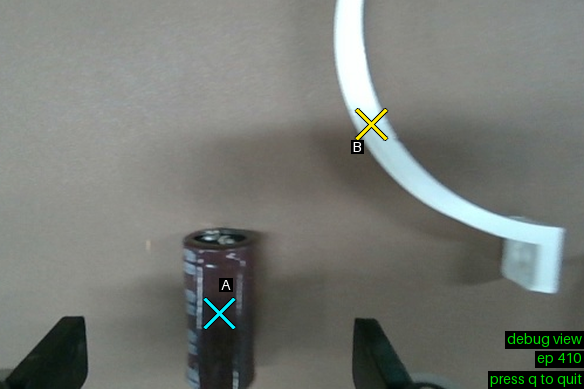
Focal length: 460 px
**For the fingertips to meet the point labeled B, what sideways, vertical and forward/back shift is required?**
5.5 cm right, 7.9 cm up, 0.8 cm forward.

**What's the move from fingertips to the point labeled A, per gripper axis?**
0.1 cm left, 0.5 cm up, 1.5 cm forward.

